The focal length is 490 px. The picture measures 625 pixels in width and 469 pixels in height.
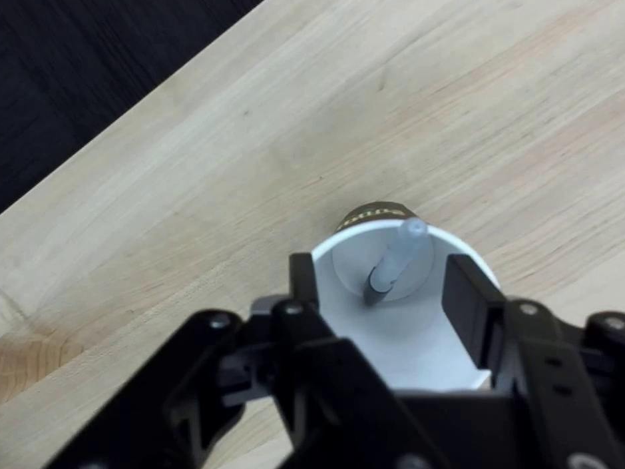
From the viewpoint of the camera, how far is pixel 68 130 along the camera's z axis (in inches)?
47.10

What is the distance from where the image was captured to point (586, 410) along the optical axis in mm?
84

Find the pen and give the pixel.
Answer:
(397, 256)

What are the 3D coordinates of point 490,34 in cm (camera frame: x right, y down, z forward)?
(9.6, -10.8, 26.8)

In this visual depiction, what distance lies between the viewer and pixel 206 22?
1108mm

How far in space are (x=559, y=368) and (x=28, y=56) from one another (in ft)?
4.50

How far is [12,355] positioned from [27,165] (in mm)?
1047

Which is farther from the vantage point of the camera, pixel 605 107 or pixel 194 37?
pixel 194 37

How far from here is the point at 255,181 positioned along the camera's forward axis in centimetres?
30.1

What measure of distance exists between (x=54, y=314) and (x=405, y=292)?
24.4 centimetres

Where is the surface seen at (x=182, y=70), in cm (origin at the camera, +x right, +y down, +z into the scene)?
(-7.7, -9.8, 28.8)

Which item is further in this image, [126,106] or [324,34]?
[126,106]

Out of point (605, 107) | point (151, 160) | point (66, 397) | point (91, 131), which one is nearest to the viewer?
point (605, 107)

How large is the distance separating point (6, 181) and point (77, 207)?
1132mm

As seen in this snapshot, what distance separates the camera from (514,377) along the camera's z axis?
0.339 feet

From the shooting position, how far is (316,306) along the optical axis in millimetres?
131

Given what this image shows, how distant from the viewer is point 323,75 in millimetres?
281

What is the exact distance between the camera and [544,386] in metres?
0.09
